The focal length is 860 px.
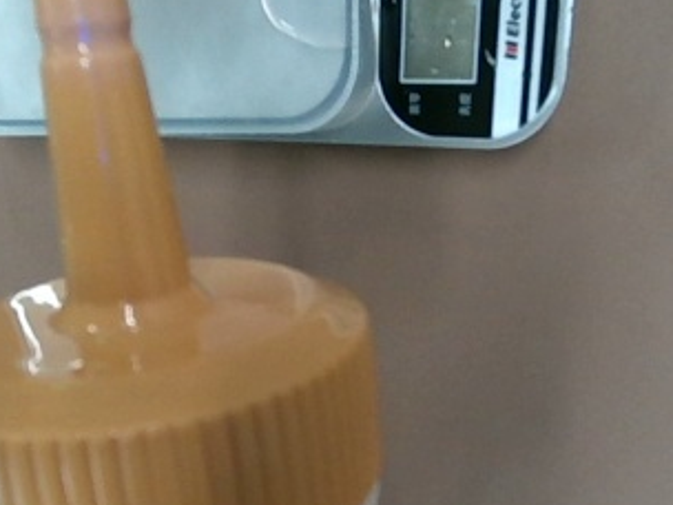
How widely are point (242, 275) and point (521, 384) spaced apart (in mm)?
95

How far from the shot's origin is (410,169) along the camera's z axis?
0.889 ft

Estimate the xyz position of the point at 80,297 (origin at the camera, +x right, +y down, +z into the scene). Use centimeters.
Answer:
(-3.8, 0.7, 12.6)

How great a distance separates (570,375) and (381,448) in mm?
70

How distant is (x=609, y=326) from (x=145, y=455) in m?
0.21

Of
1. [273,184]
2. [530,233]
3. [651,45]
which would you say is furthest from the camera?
[273,184]

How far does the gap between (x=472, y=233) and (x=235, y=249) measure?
0.08 metres

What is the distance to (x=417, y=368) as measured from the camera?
0.28 meters

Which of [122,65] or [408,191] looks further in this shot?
[408,191]

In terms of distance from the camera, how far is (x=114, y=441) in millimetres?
68

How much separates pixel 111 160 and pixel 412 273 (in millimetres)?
121

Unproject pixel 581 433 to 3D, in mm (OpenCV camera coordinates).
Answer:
(77, 57, 269)

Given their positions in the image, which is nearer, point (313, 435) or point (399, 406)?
point (313, 435)

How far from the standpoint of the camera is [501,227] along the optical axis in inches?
10.42

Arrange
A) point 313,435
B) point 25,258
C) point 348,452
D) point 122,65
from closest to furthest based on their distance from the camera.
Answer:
point 313,435
point 122,65
point 348,452
point 25,258

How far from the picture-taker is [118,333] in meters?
0.11

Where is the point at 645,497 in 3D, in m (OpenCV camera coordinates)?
(0.097, 0.077, 0.265)

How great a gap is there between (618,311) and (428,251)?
0.06 meters

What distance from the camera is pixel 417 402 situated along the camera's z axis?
286mm

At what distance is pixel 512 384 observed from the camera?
0.27 metres

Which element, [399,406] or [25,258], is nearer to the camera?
[399,406]

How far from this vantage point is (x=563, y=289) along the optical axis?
26.2 cm

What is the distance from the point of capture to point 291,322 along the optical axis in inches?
8.76
